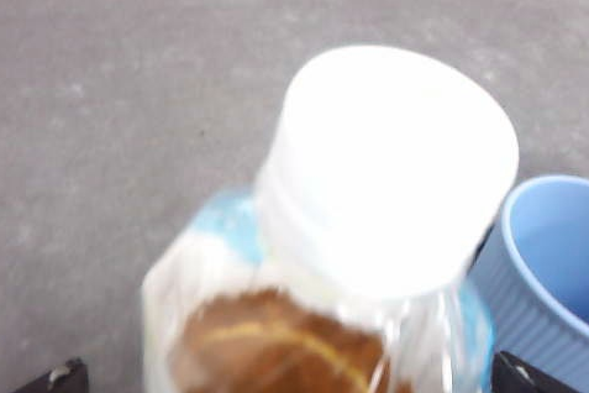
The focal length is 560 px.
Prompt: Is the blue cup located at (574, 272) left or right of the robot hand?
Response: Confirmed: right.

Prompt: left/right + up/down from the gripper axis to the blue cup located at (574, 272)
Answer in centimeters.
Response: The gripper should go 12.7 centimeters right and 3.4 centimeters down.

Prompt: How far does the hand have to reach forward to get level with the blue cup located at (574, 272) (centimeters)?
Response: 12.9 centimeters more.

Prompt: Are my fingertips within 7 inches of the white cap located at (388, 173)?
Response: Yes.

